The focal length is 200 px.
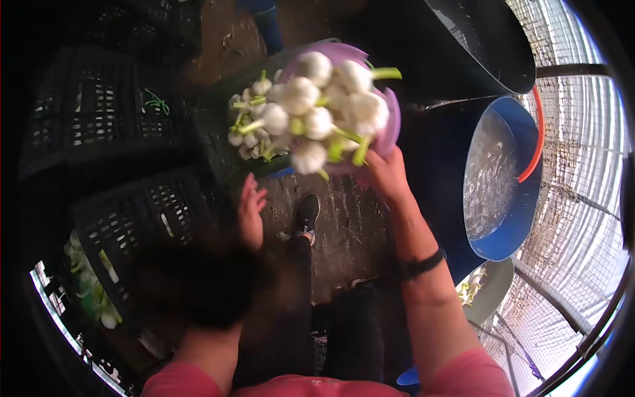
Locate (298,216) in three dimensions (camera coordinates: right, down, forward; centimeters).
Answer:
(-12.2, 4.8, 86.5)

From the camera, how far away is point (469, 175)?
23.93 inches

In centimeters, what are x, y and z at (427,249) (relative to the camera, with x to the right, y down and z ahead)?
(16.1, 7.1, 29.1)

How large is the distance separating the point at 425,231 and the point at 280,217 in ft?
2.203

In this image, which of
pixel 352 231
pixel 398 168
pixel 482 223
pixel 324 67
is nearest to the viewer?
pixel 324 67

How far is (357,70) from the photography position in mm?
242

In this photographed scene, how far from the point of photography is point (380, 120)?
0.260 metres

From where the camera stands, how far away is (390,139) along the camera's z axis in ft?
0.957

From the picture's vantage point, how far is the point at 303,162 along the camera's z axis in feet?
1.021

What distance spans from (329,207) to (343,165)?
0.510m

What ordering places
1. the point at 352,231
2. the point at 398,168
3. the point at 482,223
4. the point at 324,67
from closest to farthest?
the point at 324,67, the point at 398,168, the point at 482,223, the point at 352,231

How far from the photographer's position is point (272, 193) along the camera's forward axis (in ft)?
2.728

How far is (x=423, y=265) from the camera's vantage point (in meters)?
0.286

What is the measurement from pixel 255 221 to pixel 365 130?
262 millimetres

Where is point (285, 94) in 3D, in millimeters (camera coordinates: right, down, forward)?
(-63, -167, 270)

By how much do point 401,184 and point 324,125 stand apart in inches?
6.00

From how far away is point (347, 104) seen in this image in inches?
10.33

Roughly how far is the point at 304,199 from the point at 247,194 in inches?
18.18

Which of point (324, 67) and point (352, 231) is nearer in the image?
point (324, 67)

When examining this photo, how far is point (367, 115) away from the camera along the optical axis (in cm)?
25.2

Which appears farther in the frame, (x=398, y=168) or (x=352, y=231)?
(x=352, y=231)

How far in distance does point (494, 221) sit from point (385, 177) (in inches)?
29.01
